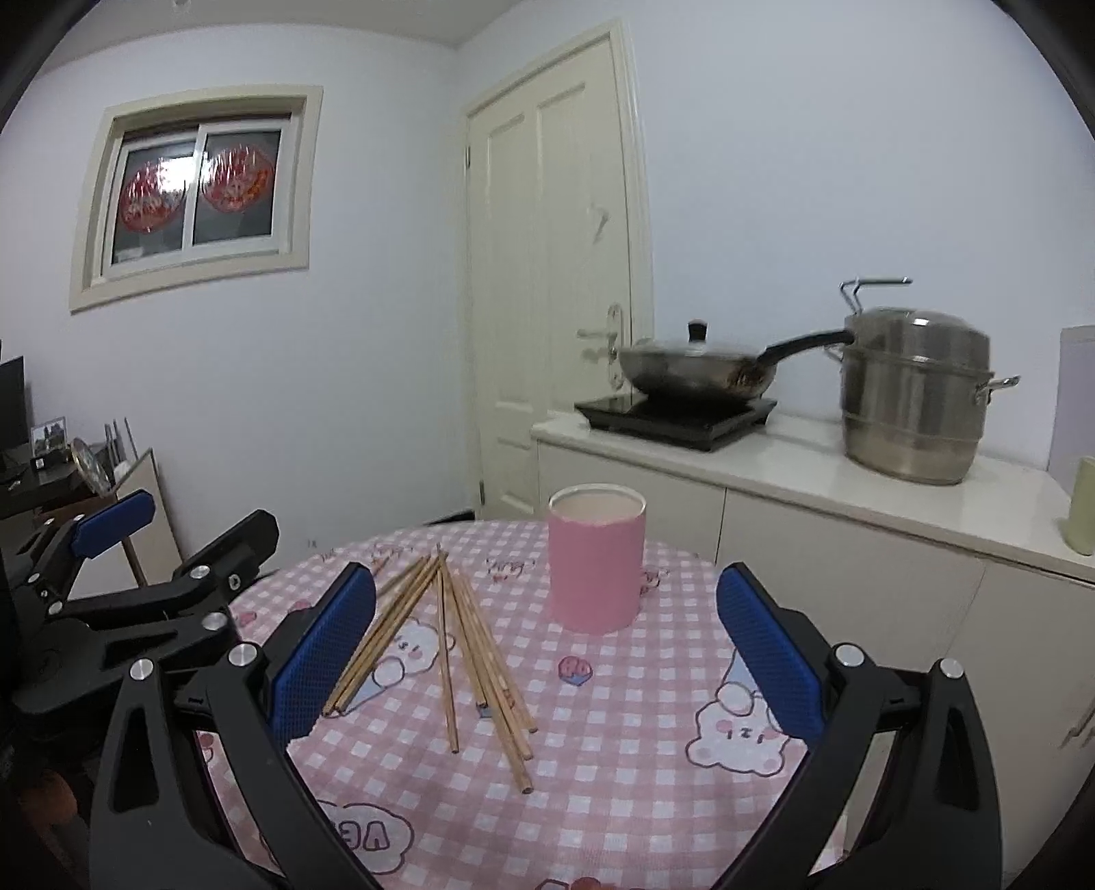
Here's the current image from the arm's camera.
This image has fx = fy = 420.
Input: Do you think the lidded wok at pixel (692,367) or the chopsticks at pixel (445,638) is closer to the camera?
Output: The chopsticks
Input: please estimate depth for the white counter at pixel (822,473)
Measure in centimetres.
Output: Approx. 49.3cm
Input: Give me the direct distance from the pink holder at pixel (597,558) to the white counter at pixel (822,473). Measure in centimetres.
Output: Approx. 39.1cm
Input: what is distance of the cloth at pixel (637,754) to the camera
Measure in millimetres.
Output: Approx. 209mm
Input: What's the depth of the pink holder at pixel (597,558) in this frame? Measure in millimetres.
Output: Approx. 312mm
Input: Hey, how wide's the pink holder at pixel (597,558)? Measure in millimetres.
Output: Approx. 77mm
